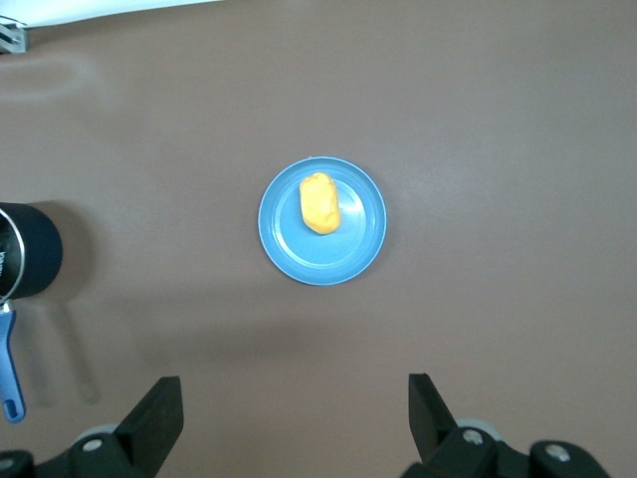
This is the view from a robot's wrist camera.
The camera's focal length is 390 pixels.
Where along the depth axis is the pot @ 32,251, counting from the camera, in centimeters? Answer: 58 cm from the camera.
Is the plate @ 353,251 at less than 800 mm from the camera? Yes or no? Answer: Yes.
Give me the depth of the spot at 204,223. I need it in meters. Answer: About 0.63 m.
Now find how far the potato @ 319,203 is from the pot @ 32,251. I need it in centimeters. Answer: That's roughly 44 cm.
